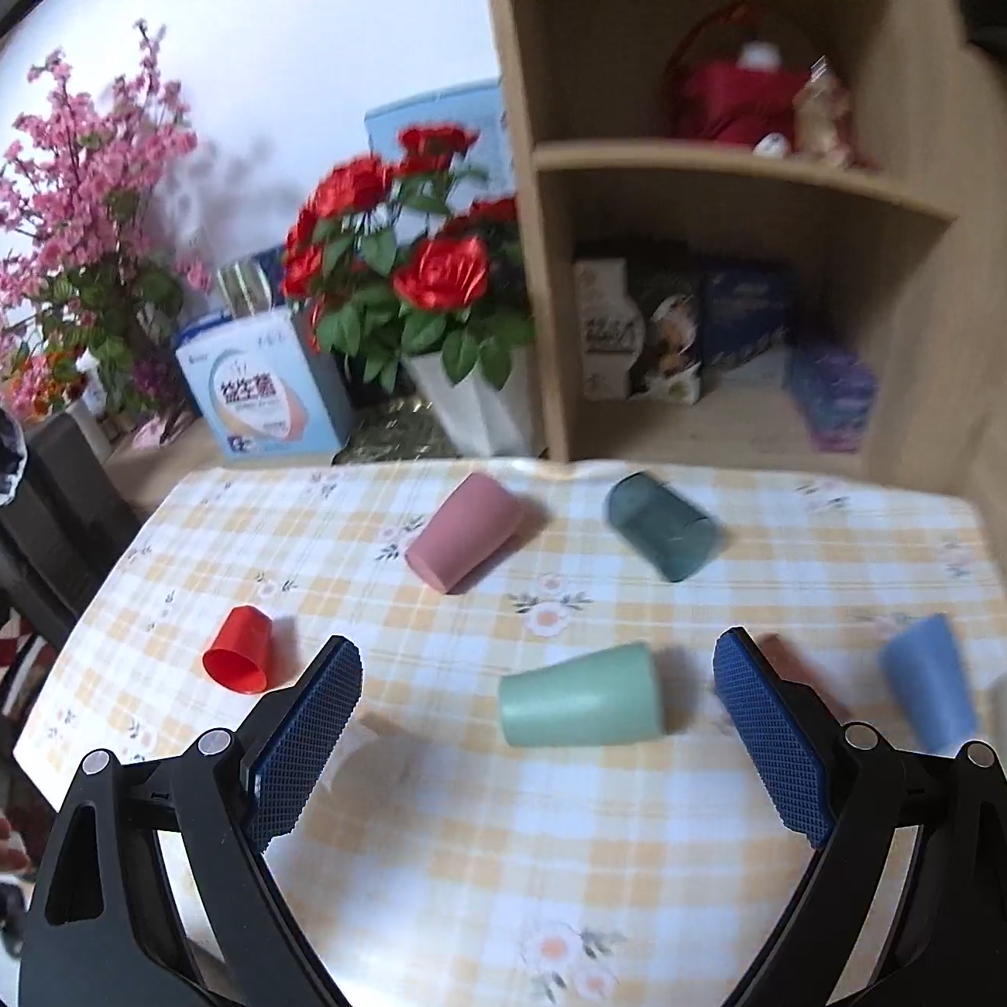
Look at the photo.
Operator: Need to know how long the pink cup at (478, 515) is before moving on.
Robot: Approx. 11.2cm
Operator: Which lies at the greater depth: the green cup at (603, 697) or the pink cup at (478, 515)?
Robot: The pink cup
Operator: How wide must the gripper open to fit around the pink cup at (478, 515)?
Robot: Approx. 6.4cm
Operator: How far apart, point to point, are the yellow checked cloth at (452, 868) and the green cup at (603, 697)?
Robot: Approx. 16.3cm
Operator: Camera distance of the yellow checked cloth?
Robot: Approx. 26.0cm
